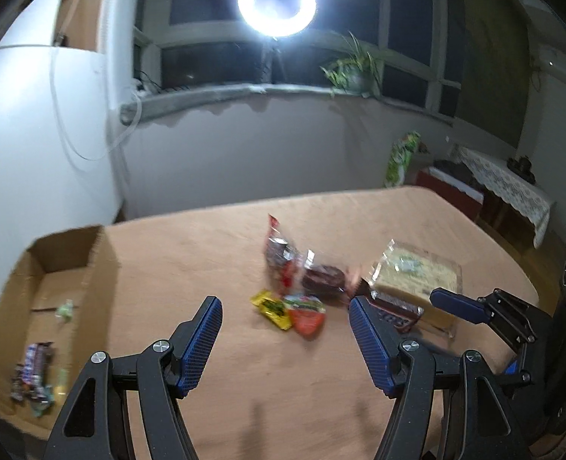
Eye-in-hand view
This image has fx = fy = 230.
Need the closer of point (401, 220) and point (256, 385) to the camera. Point (256, 385).
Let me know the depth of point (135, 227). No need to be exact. 33 centimetres.
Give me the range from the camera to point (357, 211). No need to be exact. 40 centimetres.
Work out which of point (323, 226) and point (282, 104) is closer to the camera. Point (323, 226).
